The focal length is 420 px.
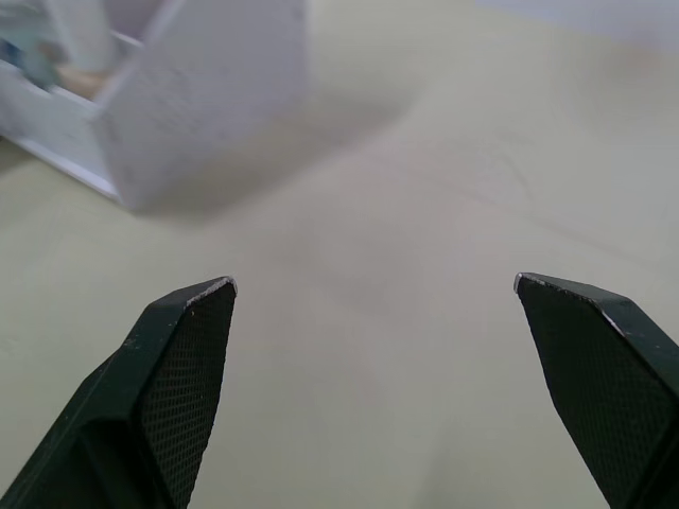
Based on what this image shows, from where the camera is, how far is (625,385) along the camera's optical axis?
64 millimetres

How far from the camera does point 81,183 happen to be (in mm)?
260

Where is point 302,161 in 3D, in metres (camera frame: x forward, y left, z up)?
(0.291, 0.025, 0.063)

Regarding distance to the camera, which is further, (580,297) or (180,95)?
(180,95)

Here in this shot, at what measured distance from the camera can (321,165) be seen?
11.42 inches

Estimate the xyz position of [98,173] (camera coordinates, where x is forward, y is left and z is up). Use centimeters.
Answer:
(24.4, 14.3, 4.6)

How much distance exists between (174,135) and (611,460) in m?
0.263

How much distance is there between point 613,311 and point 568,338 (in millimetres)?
12

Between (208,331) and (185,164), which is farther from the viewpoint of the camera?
(185,164)

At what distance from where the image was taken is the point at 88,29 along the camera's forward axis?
20.0cm

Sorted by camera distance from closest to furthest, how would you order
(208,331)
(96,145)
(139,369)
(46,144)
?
1. (139,369)
2. (208,331)
3. (96,145)
4. (46,144)

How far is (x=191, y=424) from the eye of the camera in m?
0.071

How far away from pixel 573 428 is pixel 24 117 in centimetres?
31.1

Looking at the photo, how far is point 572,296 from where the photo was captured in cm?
7.8

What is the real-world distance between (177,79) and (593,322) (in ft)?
0.812

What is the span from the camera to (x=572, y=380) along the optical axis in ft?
0.257

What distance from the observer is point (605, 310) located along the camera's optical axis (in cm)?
7.1

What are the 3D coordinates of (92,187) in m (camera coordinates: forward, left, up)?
(0.254, 0.152, 0.039)

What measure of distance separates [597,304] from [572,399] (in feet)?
0.066

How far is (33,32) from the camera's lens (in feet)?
0.732

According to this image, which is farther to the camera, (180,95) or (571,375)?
(180,95)

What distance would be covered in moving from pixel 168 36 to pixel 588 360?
246 millimetres

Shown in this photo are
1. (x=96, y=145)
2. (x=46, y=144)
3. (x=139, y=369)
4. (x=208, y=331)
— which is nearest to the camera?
(x=139, y=369)
